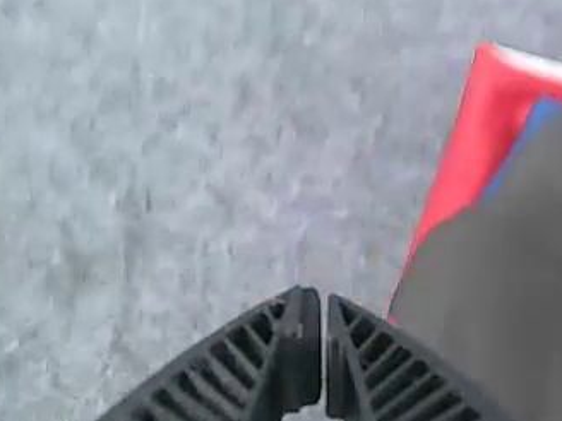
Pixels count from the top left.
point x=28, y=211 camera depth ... 14 in
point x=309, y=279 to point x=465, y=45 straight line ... 5 in
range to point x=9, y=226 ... 14 in
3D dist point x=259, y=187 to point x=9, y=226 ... 4 in
